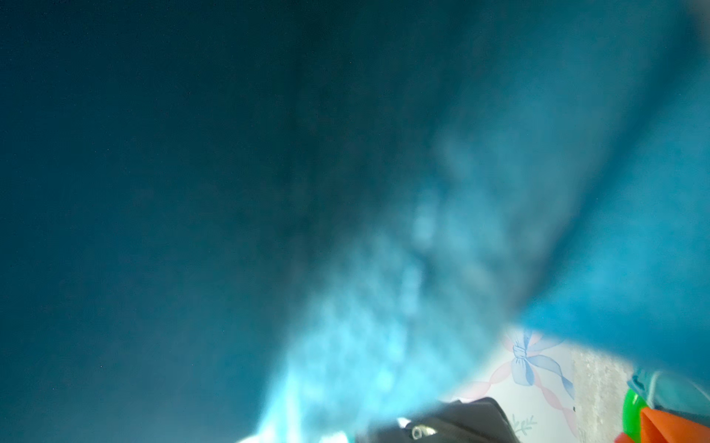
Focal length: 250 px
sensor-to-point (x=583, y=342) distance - 6.8 centimetres.
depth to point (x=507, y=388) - 63.1 centimetres.
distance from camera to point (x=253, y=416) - 6.1 centimetres.
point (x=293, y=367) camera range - 8.0 centimetres.
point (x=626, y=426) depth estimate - 31.7 centimetres.
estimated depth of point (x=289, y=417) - 7.0 centimetres.
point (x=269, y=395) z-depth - 6.5 centimetres.
